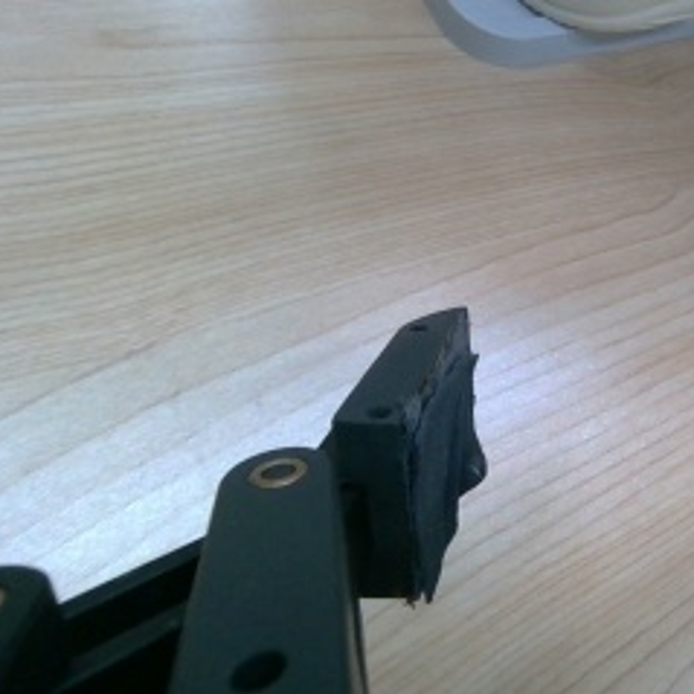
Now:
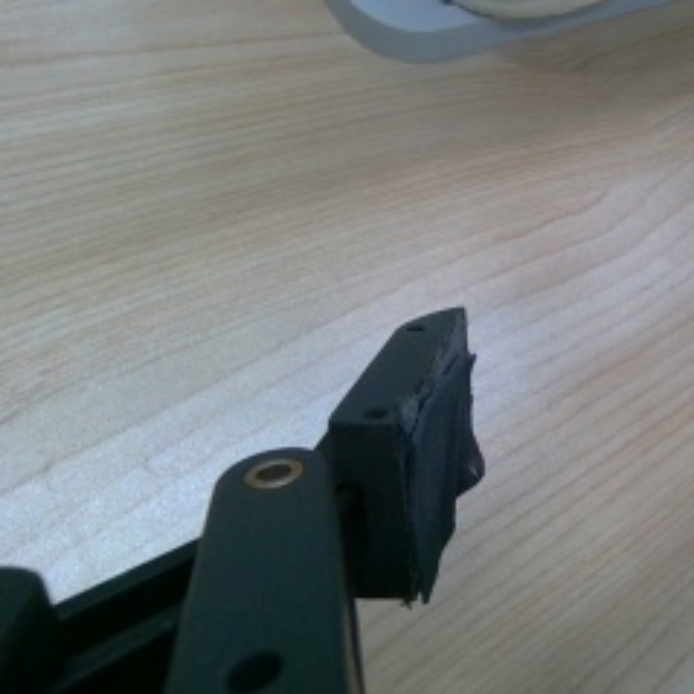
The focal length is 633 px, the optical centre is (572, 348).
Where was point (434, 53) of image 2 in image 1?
[522, 59]
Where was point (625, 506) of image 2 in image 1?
[680, 483]
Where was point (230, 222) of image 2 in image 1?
[338, 194]
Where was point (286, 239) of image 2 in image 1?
[386, 214]
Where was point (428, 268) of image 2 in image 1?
[509, 250]
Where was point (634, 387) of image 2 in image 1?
[692, 375]
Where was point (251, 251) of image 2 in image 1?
[355, 221]
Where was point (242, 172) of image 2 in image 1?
[350, 152]
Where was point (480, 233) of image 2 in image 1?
[557, 223]
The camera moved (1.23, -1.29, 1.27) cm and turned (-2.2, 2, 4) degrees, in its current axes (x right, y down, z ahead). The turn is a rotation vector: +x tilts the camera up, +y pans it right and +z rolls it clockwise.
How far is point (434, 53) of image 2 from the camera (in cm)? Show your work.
Match in image 1: (522, 59)
Lens distortion: small
Corrected for the turn = (522, 59) rotated by (2.2, -2, -4) degrees = (477, 33)
Shift in x = 477 - 434 = 43 px
Pixels from centre = 477 - 572 = -95 px
Depth = (focal length · move right - pixels from centre · move ahead) / shift = (633 · 1.23 - (-95) · 1.27) / 43 = (778.59 - (-120.65)) / 43 = 899.24 / 43 = 20.9 cm
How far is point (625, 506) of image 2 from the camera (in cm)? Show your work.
Match in image 1: (680, 483)
Lens distortion: small
Corrected for the turn = (680, 483) rotated by (2.2, -2, -4) degrees = (665, 450)
Shift in y = 450 - 506 = -56 px
Pixels from centre = 450 - 348 = 102 px
Depth = (focal length · move down - pixels from centre · move ahead) / shift = (633 · (-1.29) - 102 · 1.27) / (-56) = (-816.57 - 129.54) / (-56) = -946.11 / (-56) = 16.9 cm
